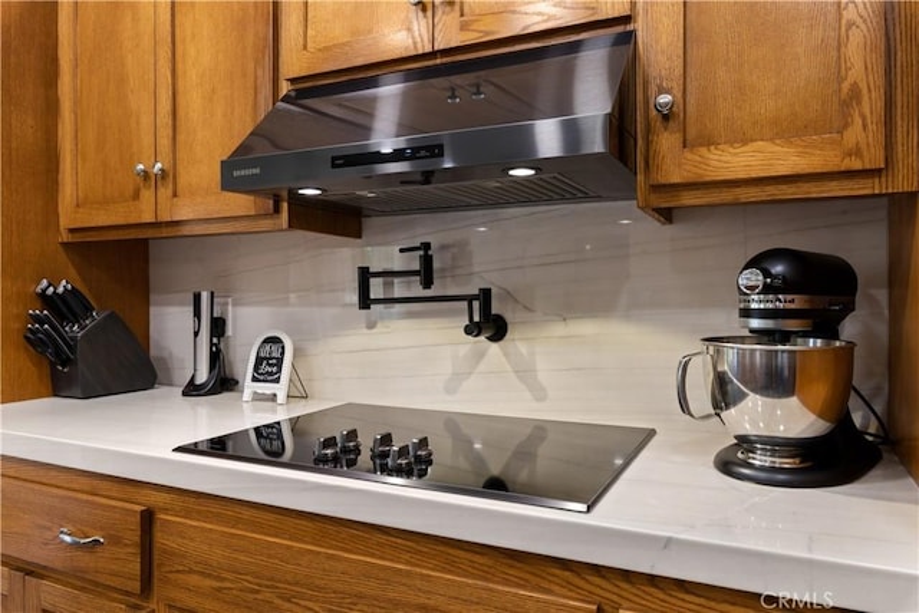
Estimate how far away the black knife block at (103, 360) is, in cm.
175.6
